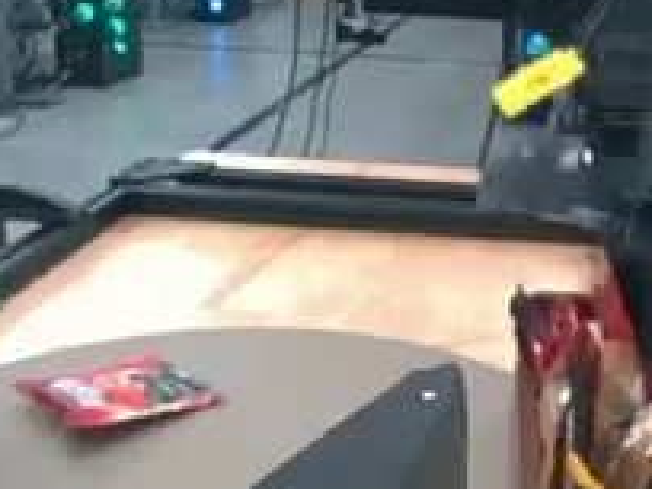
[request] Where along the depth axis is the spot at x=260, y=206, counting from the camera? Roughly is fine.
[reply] Approx. 802mm
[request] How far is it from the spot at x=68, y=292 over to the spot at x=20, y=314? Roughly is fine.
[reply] Approx. 37mm
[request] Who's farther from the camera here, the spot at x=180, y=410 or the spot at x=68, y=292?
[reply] The spot at x=68, y=292
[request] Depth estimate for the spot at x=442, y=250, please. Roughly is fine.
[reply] Approx. 733mm
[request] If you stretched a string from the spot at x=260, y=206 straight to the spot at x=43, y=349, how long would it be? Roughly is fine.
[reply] Approx. 236mm
